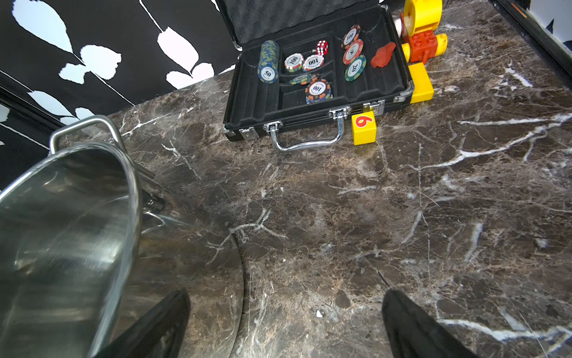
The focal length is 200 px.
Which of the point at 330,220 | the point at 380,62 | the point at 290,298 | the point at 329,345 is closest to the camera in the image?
the point at 329,345

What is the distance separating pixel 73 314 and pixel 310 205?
1.102 ft

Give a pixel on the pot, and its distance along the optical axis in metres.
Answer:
[62,232], 0.241 metres

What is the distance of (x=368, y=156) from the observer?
26.9cm

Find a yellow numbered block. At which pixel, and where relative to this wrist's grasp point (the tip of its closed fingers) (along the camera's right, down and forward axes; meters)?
[364,128], offset (0.103, -0.116, 0.159)

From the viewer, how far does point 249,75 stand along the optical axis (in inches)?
15.83

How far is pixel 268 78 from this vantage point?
14.38 inches

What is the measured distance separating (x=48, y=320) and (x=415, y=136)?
19.69 inches

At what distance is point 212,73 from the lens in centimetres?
51.6

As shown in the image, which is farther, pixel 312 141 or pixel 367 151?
pixel 312 141

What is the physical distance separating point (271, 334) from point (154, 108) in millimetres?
541

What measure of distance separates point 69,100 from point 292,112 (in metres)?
0.709

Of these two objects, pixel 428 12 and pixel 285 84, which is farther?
pixel 285 84

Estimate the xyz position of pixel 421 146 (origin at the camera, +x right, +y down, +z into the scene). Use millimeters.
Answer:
(176, -44, 254)

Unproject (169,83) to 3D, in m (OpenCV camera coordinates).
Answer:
(-0.307, -0.252, 0.540)

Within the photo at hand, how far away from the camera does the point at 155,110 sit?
1.646 feet

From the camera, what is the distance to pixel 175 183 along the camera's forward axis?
1.206ft

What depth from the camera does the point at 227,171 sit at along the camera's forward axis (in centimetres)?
33.6

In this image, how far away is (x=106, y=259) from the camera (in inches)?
11.44
